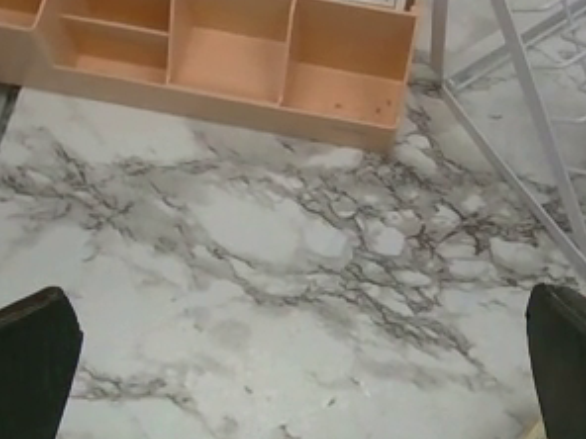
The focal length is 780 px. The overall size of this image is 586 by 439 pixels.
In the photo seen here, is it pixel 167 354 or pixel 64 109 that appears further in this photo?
pixel 64 109

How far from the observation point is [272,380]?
1.698 ft

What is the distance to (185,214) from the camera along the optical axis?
1.829 ft

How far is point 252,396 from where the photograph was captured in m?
0.51

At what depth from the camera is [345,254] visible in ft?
1.79

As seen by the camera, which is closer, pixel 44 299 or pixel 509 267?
pixel 44 299

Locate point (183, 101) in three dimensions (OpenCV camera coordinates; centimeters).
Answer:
(-7.8, -8.4, 55.9)

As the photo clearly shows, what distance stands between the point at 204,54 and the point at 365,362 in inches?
9.77

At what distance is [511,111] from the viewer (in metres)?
0.58

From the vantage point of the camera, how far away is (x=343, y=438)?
0.50 meters

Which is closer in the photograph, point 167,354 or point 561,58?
point 167,354

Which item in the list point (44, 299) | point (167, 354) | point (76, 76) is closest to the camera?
point (44, 299)

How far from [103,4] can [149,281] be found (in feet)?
0.67

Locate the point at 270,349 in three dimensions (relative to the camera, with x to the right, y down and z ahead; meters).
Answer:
(-0.015, 0.087, 0.525)

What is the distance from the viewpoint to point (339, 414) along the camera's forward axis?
509 mm

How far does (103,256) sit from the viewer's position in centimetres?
54.9

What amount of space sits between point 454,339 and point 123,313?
0.738ft

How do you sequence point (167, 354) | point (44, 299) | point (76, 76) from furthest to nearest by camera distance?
point (76, 76) > point (167, 354) > point (44, 299)

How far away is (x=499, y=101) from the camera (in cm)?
58.1

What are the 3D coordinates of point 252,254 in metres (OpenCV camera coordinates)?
(-0.028, 0.024, 0.547)

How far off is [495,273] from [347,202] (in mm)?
116

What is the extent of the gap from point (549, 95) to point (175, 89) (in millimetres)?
280

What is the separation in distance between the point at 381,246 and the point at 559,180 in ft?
0.42
